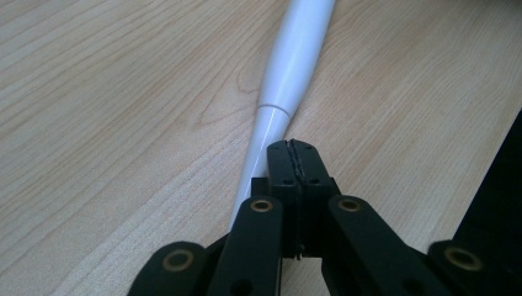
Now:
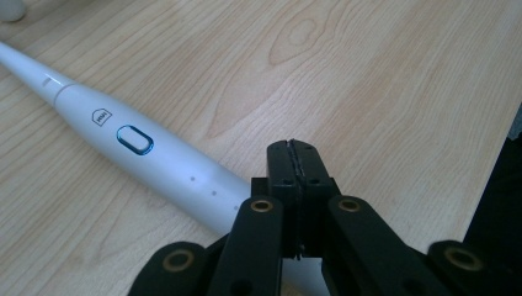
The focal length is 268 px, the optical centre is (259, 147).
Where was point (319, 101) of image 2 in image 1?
[379, 29]
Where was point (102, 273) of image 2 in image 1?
[204, 134]
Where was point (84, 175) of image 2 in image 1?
[185, 61]
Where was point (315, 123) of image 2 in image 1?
[376, 45]
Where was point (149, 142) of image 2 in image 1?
moved
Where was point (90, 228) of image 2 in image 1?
[192, 101]
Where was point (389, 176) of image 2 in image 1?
[438, 93]
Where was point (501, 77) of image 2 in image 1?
out of view
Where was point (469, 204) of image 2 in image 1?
[506, 121]
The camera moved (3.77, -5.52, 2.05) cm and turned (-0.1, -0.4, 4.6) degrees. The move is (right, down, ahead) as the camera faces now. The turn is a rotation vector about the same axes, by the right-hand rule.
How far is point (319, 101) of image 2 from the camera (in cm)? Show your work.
In image 1: (379, 29)
Lens distortion: small
Corrected for the turn = (379, 29) rotated by (0.1, 0.4, -4.6) degrees = (371, 19)
Parallax in y = 19 − 101 = -82 px
Pixels from centre = 19 − 147 = -128 px
Depth = (focal length × move down − pixels from centre × move ahead) / parallax = (268 × (-5.52) − (-128) × 2.05) / (-82) = (-1479.36 − (-262.4)) / (-82) = -1216.96 / (-82) = 14.8 cm
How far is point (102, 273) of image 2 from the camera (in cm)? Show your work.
In image 1: (204, 134)
Lens distortion: small
Corrected for the turn = (204, 134) rotated by (0.1, 0.4, -4.6) degrees = (205, 138)
Parallax in y = 138 − 273 = -135 px
Pixels from centre = 138 − 147 = -9 px
Depth = (focal length × move down − pixels from centre × move ahead) / parallax = (268 × (-5.52) − (-9) × 2.05) / (-135) = (-1479.36 − (-18.45)) / (-135) = -1460.91 / (-135) = 10.8 cm
